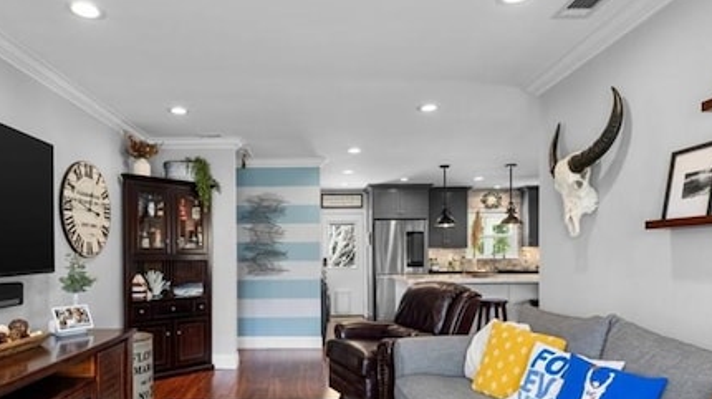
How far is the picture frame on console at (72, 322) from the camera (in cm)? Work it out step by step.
Edge pixels: (50, 322), (93, 322)
Real span ≈ 28.8 cm
Span in pixels = 93 - 50 = 43 px
Focal length ≈ 460 px
Depth = focal length * real span / span in pixels = 460 * 28.8 / 43 = 308.1 cm
